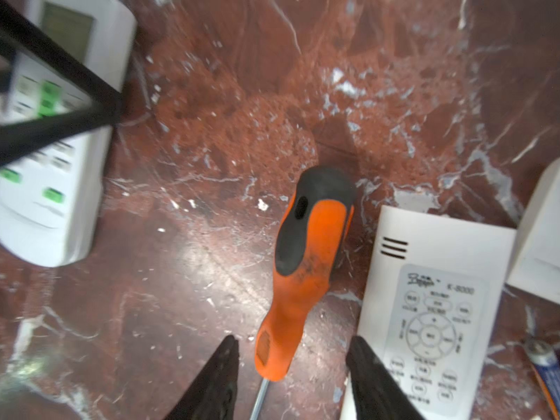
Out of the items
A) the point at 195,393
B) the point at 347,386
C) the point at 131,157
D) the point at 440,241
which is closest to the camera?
the point at 195,393

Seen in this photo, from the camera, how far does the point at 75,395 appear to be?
0.170 metres

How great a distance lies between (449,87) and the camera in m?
0.108

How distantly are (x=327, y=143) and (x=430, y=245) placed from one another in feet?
0.216

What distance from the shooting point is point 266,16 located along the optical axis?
0.124 metres

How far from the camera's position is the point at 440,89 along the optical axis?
10.9cm

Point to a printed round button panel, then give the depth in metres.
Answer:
[432,312], 0.100 metres

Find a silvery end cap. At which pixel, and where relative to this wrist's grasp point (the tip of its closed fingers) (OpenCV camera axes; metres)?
(539, 348), offset (0.117, 0.009, 0.009)

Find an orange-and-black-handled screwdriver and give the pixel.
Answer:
(309, 261)

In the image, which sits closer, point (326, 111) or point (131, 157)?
point (326, 111)

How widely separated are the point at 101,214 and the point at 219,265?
0.083 meters

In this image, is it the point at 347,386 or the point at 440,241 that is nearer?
the point at 440,241

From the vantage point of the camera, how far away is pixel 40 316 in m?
0.171

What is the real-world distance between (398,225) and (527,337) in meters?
0.084

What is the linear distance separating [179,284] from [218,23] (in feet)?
0.457

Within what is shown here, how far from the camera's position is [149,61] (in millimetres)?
140

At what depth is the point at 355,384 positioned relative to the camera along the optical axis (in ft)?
0.271

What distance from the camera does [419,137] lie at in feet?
0.369

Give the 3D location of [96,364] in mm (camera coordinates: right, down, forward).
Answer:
(-123, 97, 164)

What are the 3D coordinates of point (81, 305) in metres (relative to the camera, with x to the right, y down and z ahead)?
(-0.131, 0.059, 0.162)
